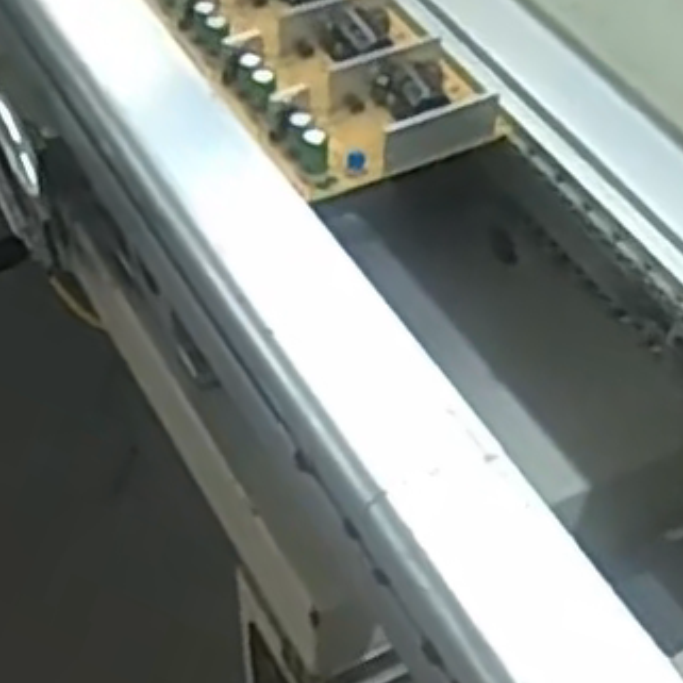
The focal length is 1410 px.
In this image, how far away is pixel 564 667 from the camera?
0.381 metres

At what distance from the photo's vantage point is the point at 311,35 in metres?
0.585

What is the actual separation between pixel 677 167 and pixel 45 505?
0.908m

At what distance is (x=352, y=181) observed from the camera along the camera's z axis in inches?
21.03

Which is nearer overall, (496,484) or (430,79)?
(496,484)

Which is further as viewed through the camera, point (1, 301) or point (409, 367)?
point (1, 301)

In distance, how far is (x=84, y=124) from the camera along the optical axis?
1.947ft

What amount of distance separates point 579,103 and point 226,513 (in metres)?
0.221

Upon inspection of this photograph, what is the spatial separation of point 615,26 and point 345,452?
0.825 feet

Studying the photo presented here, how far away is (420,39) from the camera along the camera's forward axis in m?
0.571

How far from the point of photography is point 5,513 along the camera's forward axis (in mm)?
1293

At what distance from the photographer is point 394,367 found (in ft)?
1.485

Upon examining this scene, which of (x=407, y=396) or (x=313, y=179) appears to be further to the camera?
(x=313, y=179)

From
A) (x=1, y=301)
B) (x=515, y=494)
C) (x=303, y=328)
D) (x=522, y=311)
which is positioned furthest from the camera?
(x=1, y=301)

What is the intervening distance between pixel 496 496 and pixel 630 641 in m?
0.059

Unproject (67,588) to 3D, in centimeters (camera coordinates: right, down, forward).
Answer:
(-25.6, 23.1, 132.9)

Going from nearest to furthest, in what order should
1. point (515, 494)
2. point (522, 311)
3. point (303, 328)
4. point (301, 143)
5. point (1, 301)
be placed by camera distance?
point (515, 494) → point (303, 328) → point (301, 143) → point (522, 311) → point (1, 301)

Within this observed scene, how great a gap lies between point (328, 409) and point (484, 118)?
16.5 cm

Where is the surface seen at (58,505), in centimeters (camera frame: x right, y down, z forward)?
(-26.2, 15.2, 131.6)

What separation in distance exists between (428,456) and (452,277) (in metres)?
0.212

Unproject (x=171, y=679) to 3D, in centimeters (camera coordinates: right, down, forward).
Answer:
(-16.5, 32.8, 137.3)

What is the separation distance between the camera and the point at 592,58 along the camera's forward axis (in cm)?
56.9

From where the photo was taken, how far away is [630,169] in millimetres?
527
